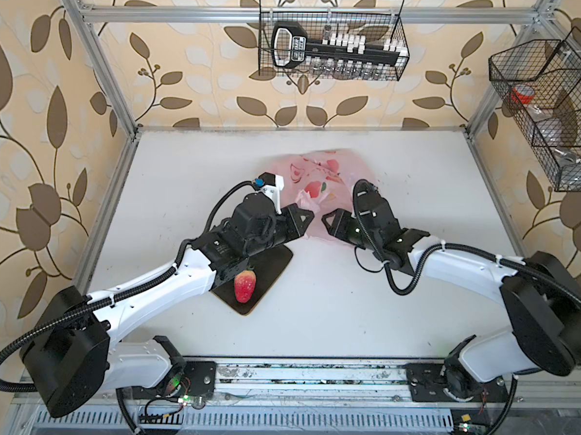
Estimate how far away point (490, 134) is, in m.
1.186
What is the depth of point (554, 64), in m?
0.857
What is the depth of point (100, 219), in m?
1.070
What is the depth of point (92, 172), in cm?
102.9
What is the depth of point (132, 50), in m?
1.043
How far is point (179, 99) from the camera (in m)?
1.182
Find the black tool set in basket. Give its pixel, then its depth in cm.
(291, 47), 86.0 cm
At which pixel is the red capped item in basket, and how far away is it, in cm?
(523, 93), 89.5 cm
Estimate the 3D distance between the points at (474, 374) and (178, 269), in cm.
54.1
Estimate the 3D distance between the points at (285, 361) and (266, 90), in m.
0.766
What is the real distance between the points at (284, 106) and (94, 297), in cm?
86.8
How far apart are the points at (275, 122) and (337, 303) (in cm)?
64.1
